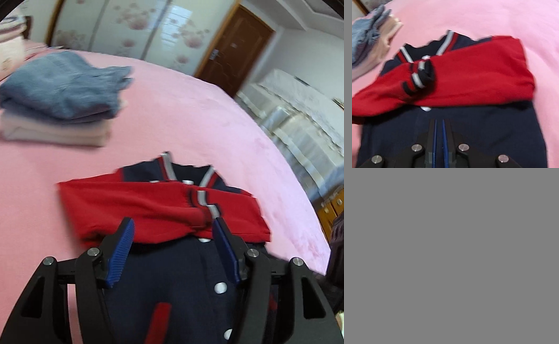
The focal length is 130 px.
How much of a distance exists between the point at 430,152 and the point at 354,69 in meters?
0.423

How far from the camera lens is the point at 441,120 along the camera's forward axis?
0.555 ft

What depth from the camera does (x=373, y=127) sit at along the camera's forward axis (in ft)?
0.636

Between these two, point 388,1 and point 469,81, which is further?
point 388,1

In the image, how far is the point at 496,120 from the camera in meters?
0.145

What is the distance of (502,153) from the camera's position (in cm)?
11.7

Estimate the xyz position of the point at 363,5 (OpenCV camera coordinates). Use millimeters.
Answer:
(-1597, -1474, 1576)

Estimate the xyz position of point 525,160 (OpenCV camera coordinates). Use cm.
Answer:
(7.8, 7.9, 10.5)

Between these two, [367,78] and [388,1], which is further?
[388,1]

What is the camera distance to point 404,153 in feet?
0.223

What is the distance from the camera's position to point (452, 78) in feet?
0.644

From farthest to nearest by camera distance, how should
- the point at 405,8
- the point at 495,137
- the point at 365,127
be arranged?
1. the point at 405,8
2. the point at 365,127
3. the point at 495,137

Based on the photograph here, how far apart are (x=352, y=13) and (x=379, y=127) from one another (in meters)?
2.326

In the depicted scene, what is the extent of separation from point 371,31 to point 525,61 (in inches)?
15.55

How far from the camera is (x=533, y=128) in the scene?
0.408 feet

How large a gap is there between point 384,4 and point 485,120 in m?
2.438

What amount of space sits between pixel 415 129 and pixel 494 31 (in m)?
0.237

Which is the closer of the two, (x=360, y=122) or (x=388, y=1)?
(x=360, y=122)

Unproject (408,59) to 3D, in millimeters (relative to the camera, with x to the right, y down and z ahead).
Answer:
(-99, -53, 259)

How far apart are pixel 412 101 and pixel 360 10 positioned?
252.6 cm

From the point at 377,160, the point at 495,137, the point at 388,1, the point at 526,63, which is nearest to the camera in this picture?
the point at 377,160

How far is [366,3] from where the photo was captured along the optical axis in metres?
1.559

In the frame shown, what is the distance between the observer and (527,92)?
0.462 feet
